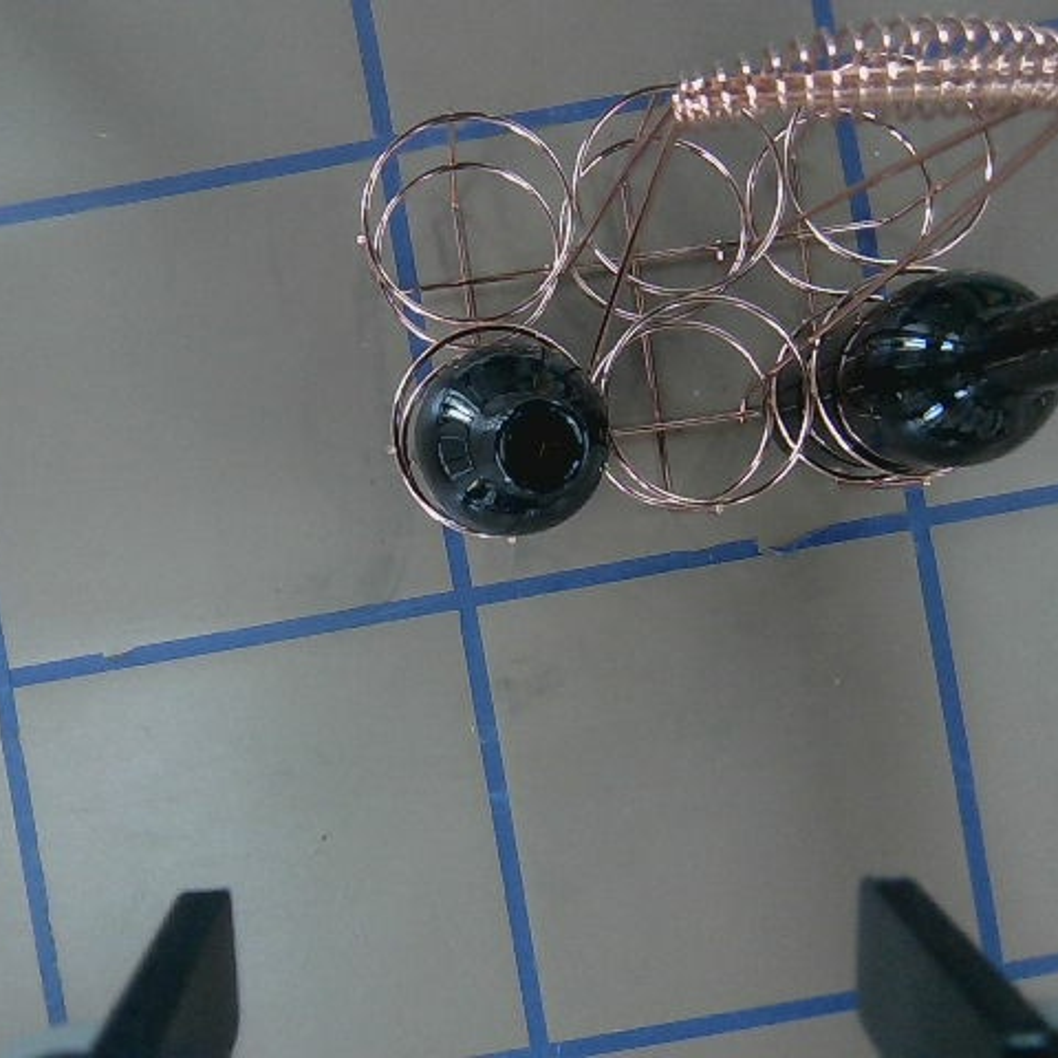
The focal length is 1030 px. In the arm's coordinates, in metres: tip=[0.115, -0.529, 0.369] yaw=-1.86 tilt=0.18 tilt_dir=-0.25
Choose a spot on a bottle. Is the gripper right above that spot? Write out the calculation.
Bottle: pixel (510, 417)
Spot straight below the gripper: (496, 689)
Gap right in the picture ≈ 0.002 m
Gap up in the picture ≈ 0.095 m
Picture right, in the arm's axes = (cos(yaw), sin(yaw)) = (cos(-1.86), sin(-1.86)) = (-0.285, -0.958)
Picture up, in the arm's axes = (-sin(yaw), cos(yaw)) = (0.958, -0.285)
Move = gap right × picture right + gap up × picture up = 0.002 × (-0.285, -0.958) + 0.095 × (0.958, -0.285) = (0.090, -0.029) m
Target = tip + move = (0.115, -0.529) + (0.090, -0.029) = (0.205, -0.558) m
Distance to move = √(0.090² + (-0.029)²) = 0.095 m
Lined up (within 0.02 m)? 0.095 ≥ 0.02, so no
